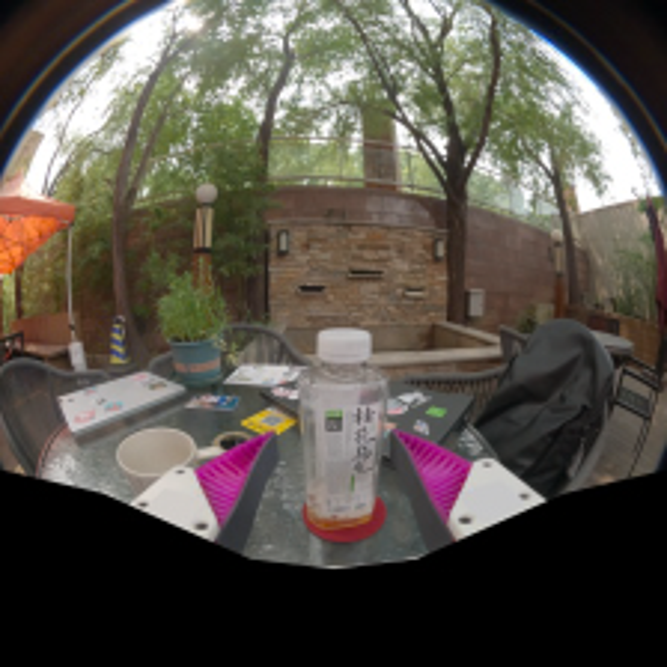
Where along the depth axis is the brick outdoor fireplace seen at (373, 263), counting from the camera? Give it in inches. Close to 129.0 in.
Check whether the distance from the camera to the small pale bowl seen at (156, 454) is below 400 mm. Yep.
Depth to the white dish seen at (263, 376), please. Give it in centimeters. 54.5 cm, roughly.
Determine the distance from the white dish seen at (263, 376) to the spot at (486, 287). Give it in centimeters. Best guess: 391.8 cm.
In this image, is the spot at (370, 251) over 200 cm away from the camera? Yep.
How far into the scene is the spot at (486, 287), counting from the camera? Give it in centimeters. 347.1 cm from the camera.
